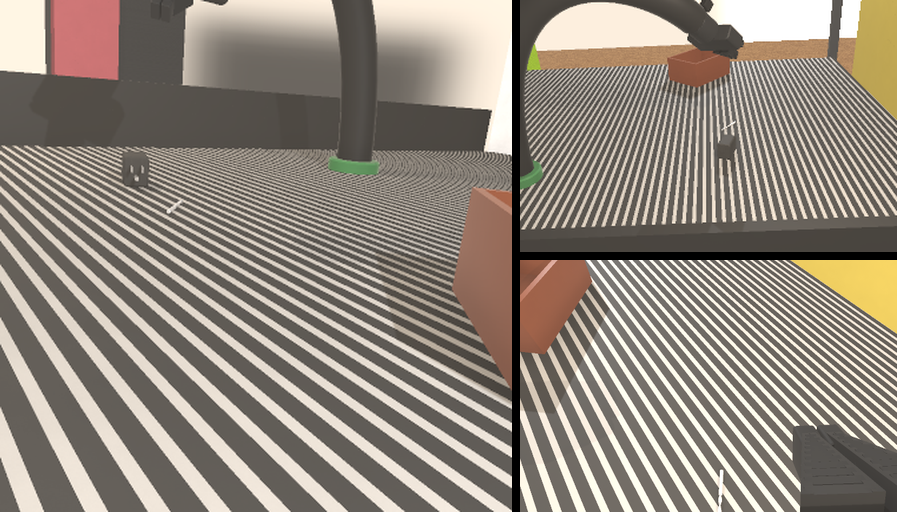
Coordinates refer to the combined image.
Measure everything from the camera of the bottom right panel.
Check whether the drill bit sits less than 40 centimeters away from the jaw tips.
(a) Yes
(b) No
a

